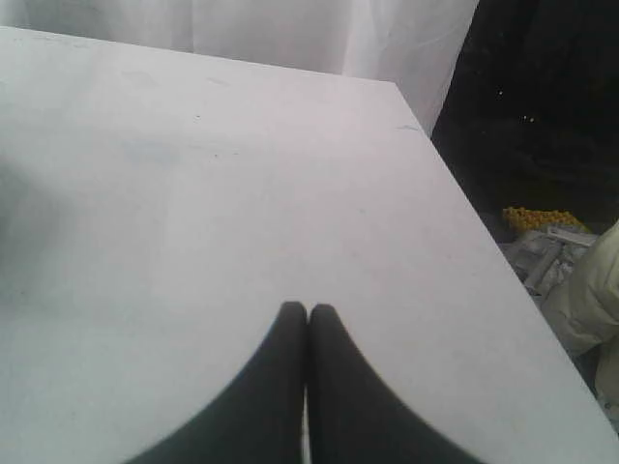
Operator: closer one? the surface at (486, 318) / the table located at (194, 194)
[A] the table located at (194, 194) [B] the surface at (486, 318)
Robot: B
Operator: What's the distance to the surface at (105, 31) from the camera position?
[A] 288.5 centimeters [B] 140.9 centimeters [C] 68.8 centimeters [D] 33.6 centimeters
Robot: C
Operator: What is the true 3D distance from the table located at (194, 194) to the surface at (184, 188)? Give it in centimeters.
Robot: 1.3 centimeters
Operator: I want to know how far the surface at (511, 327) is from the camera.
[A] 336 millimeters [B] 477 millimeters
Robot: A
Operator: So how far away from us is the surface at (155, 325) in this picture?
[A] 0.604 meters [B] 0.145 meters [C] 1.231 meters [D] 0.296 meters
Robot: D
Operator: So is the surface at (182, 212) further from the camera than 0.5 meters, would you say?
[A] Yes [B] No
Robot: B
